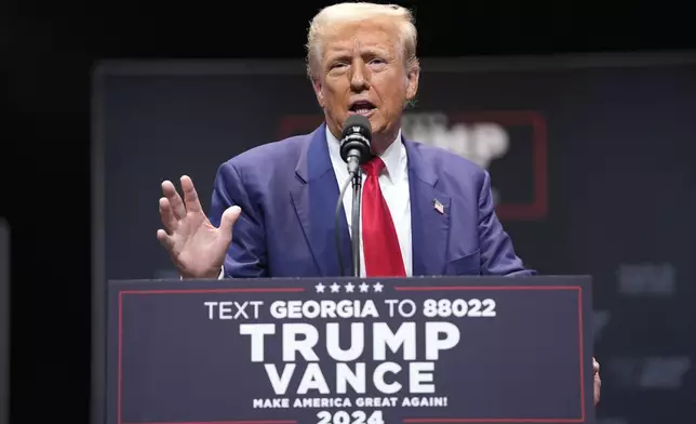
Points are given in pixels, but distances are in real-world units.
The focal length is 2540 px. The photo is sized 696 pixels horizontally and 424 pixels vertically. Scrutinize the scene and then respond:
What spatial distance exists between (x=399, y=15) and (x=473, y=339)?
5.05 feet

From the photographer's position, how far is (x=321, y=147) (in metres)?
5.30

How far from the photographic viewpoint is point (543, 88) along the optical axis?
8.38m

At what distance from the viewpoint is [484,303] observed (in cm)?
382

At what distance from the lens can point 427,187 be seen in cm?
520

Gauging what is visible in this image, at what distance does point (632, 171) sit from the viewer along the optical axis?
8.34 metres

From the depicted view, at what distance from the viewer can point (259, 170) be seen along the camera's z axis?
17.0 ft

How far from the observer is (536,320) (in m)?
3.82

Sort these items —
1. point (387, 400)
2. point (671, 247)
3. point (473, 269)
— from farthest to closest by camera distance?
point (671, 247) → point (473, 269) → point (387, 400)

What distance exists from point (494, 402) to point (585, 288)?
0.22 m

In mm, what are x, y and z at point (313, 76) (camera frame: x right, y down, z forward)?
(-72, -286, 5344)

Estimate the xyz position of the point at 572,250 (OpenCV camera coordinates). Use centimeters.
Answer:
(73, 13, 829)

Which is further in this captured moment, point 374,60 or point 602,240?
point 602,240

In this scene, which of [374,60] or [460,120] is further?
[460,120]

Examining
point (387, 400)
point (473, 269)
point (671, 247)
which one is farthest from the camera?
point (671, 247)

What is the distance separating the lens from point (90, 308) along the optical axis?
855 cm

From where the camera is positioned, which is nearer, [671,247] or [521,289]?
[521,289]

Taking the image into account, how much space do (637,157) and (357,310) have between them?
466 centimetres

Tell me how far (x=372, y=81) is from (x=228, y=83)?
3448 millimetres

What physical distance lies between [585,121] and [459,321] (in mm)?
4639

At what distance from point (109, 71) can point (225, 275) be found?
12.1 ft

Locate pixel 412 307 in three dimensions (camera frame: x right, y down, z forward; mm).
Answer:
(97, 144, 3820)

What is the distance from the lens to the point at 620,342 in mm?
8242
